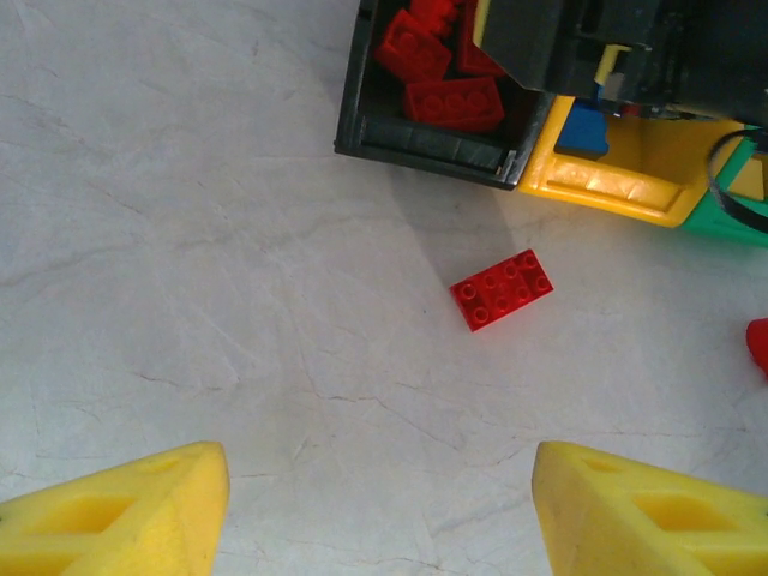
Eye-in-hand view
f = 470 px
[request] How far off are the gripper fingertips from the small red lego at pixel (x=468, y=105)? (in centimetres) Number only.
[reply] 28.4
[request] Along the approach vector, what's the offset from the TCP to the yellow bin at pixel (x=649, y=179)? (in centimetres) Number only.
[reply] 23.7
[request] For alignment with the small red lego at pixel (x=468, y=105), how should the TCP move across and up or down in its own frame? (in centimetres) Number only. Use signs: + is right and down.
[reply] (6.2, -4.5)
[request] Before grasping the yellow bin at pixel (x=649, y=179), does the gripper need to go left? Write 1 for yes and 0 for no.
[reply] 0
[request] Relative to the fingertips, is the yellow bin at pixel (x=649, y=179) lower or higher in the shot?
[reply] higher
